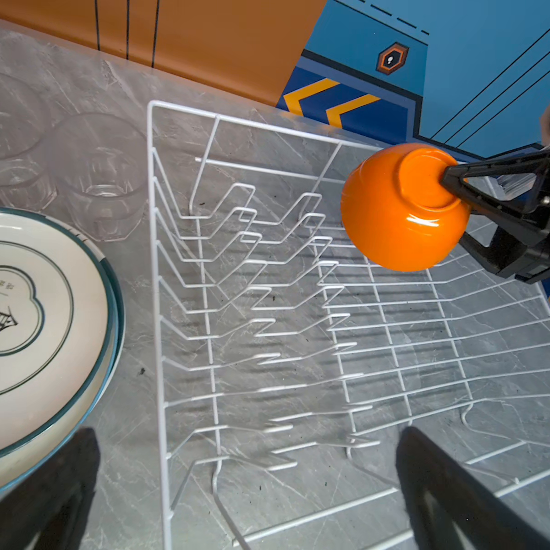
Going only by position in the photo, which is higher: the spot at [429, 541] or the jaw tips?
The jaw tips.
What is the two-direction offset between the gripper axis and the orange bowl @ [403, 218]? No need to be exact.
5 inches right, 0 inches up.
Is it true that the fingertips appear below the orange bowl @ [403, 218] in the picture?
Yes.
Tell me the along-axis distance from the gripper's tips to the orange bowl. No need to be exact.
About 7 inches.
